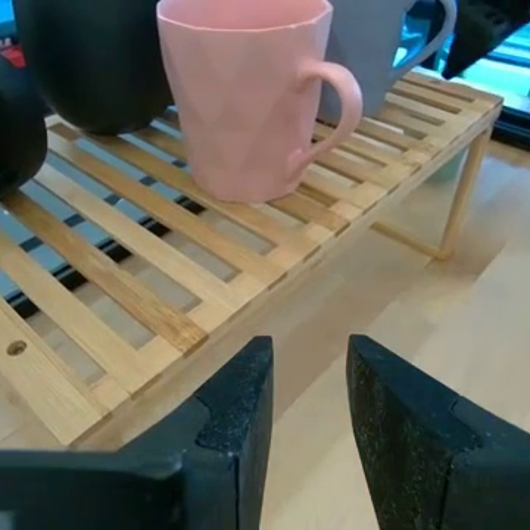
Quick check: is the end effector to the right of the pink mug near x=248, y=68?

Yep.

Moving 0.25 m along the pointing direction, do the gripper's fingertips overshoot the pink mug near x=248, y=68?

Yep.

